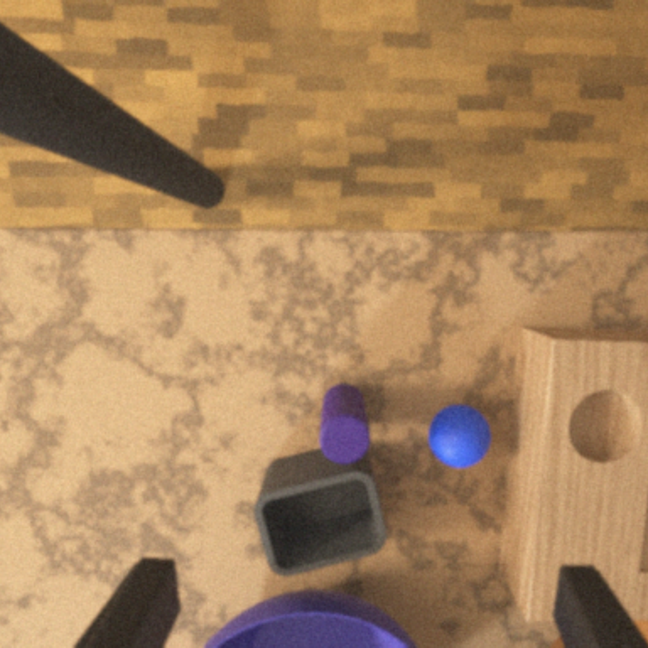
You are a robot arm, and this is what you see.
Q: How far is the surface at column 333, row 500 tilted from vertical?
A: Roughly 90°.
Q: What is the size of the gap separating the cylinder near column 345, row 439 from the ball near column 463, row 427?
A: Roughly 5 centimetres.
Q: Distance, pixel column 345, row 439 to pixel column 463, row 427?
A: Roughly 9 centimetres.
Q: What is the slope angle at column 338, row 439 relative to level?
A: Roughly 0°.
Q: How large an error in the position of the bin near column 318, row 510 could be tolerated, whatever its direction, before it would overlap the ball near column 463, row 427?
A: Roughly 4 centimetres.
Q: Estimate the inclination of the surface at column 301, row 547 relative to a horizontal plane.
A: Roughly 90°.
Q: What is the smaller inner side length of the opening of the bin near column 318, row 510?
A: Roughly 5 centimetres.
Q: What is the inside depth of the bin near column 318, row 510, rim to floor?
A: Roughly 5 centimetres.
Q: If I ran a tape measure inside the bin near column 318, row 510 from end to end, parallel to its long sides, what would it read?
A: Roughly 7 centimetres.
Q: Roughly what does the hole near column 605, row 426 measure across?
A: Roughly 5 centimetres.
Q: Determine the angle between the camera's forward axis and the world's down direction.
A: Roughly 8°.
